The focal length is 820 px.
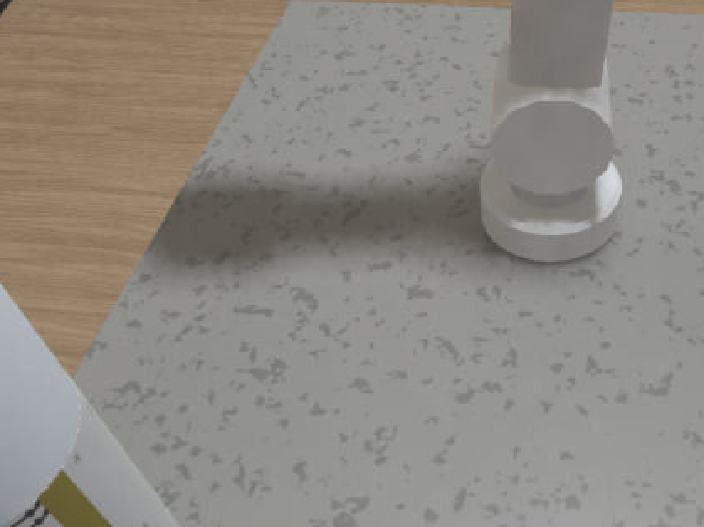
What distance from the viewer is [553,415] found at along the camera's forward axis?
0.480 m

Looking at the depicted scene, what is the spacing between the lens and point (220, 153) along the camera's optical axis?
27.44 inches

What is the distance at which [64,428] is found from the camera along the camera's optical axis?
332 mm

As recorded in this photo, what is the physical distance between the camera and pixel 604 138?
0.478 m

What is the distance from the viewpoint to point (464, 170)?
2.090 feet

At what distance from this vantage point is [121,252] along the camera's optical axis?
5.025 feet

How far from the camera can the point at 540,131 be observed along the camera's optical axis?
19.00 inches

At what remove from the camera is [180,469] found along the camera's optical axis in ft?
1.648

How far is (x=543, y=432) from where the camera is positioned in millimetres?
474

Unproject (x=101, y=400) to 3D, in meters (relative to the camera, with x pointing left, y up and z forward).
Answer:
(0.155, -0.086, 0.546)
